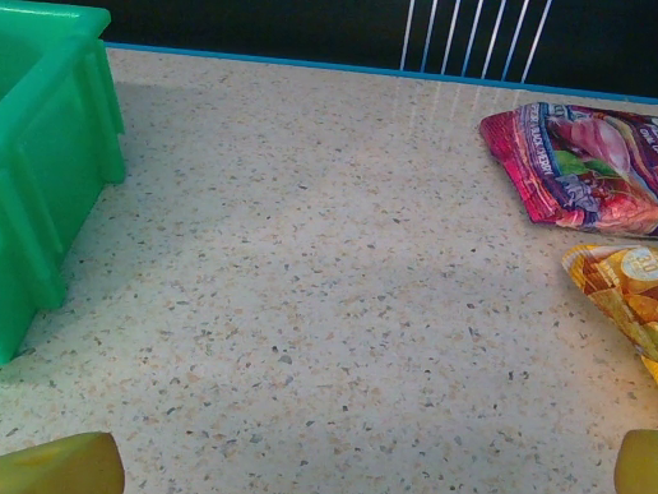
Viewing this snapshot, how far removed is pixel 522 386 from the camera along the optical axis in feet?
0.656

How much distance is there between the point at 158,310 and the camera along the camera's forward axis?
0.219 m

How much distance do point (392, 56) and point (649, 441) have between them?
413 millimetres

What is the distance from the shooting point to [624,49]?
42.4 centimetres

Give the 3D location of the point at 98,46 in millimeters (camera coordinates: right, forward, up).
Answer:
(-104, 237, 91)

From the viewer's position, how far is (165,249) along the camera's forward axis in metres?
0.247

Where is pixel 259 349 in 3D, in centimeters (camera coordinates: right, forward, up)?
(-2.9, 20.7, -4.2)

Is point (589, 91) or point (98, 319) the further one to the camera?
point (589, 91)

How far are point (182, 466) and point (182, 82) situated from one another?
287 millimetres

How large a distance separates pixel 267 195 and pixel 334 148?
6.6cm

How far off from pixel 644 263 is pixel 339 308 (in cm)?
14.1

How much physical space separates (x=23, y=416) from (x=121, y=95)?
0.241 meters

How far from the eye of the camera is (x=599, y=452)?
0.589 ft

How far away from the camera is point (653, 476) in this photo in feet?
0.254

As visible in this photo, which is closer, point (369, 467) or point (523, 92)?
point (369, 467)

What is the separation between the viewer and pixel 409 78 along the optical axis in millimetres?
408

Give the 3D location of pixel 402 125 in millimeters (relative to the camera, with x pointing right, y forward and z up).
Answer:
(52, 351, 84)

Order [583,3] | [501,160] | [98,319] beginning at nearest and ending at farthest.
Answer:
[98,319] → [501,160] → [583,3]

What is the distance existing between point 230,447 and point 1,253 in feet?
0.339

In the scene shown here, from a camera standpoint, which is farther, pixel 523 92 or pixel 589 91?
pixel 589 91

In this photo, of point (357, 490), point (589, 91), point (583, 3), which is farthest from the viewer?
point (589, 91)

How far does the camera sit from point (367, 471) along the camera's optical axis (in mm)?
171

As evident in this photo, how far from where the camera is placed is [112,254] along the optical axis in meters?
0.242
